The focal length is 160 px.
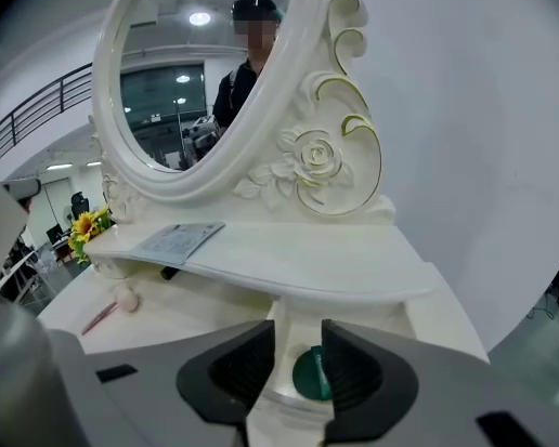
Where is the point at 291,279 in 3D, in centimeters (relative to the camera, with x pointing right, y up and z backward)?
(1.1, -5.3, -14.7)

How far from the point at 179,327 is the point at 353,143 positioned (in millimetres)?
355

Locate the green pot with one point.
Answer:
(313, 375)

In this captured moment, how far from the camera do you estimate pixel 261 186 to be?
9.70 inches

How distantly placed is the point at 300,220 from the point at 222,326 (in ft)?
0.64

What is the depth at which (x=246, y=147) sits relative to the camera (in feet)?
0.72

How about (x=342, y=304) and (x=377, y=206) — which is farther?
(x=377, y=206)

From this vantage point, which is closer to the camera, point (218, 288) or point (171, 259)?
point (171, 259)

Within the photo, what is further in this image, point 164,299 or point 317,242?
point 164,299

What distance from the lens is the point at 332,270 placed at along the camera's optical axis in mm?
152

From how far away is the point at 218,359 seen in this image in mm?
55

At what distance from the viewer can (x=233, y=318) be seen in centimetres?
21.3

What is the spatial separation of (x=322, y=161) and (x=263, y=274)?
0.15 meters

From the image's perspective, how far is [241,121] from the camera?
0.20 m

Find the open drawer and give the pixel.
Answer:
(282, 344)

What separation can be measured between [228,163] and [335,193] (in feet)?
0.52

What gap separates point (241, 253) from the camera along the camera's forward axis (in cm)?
19.7

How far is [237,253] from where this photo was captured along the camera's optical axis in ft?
0.65

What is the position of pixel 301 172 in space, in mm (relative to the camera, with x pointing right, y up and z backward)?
(28, 67, -212)
